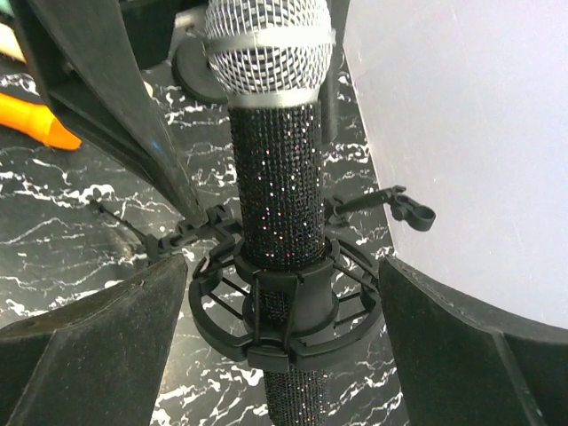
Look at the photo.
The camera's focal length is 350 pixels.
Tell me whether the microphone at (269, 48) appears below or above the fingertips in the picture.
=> above
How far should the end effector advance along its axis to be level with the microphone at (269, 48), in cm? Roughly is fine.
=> 4cm
